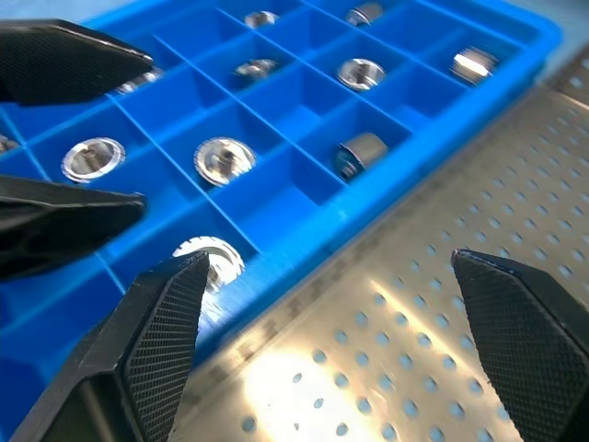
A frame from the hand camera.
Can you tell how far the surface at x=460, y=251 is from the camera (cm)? 10.0 cm.
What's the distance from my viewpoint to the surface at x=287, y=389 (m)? 0.182 m.
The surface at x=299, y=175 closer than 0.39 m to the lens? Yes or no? Yes.
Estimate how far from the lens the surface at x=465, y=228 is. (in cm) 23.1 cm.
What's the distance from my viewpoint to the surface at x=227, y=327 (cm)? 14.0 cm.
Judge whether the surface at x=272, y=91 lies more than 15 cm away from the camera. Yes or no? Yes.
